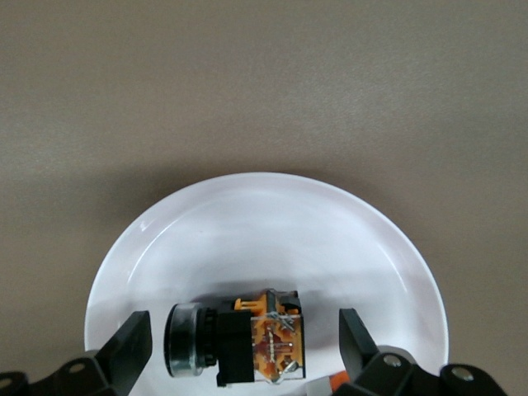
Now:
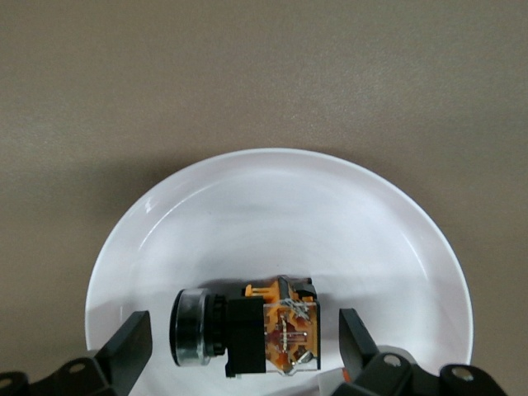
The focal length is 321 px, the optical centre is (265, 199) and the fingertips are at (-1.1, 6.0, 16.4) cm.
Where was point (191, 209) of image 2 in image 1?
[185, 227]
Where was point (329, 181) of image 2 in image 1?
[313, 201]
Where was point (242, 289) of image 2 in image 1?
[232, 303]
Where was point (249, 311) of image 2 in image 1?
[238, 324]
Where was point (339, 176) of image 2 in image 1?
[321, 196]
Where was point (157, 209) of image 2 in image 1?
[153, 228]
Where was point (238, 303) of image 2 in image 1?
[228, 316]
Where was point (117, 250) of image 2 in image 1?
[115, 266]
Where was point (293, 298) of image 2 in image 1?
[279, 311]
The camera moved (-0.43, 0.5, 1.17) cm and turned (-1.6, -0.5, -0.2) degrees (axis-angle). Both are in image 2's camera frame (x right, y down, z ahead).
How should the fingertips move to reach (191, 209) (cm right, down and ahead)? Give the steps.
Same point in image 1: (185, 227)
Lens distortion: small
Without the rotation = (185, 227) rotated by (1.6, 0.5, 0.2) degrees = (188, 218)
Disparity in y = 218 − 209 = 9 px, too small to triangulate
Depth ≈ 15.5 cm
Right of the camera = (x − centre x) × depth / focal length = (191 − 265) × 15.5 / 321 = -3.6 cm
Down from the camera = (y − centre y) × depth / focal length = (209 − 199) × 15.5 / 321 = 0.5 cm
From the fingertips = (right, down, depth) − fingertips = (-3.6, 0.5, 15.5) − (-1.1, 6.0, 16.4) = (-2.5, -5.5, -0.9) cm
Between the fingers? no
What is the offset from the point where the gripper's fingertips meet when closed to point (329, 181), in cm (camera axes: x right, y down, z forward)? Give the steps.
Same point in image 1: (313, 201)
Lens distortion: small
Without the rotation = (313, 201) rotated by (1.6, 0.5, 0.2) degrees = (316, 192)
Disparity in x = 316 − 329 = -13 px
Pixels from centre = 316 − 265 = 51 px
Depth = (focal length × move right − pixels from centre × move ahead) / disparity = (321 × (-0.43) − 51 × 1.17) / (-13) = (-138.03 − 59.67) / (-13) = -197.7 / (-13) = 15.2 cm
Right of the camera = (x − centre x) × depth / focal length = (329 − 265) × 15.2 / 321 = 3.0 cm
Down from the camera = (y − centre y) × depth / focal length = (181 − 199) × 15.2 / 321 = -0.9 cm
From the fingertips = (right, down, depth) − fingertips = (3.0, -0.9, 15.2) − (-1.1, 6.0, 16.4) = (4.1, -6.9, -1.2) cm
Between the fingers? no
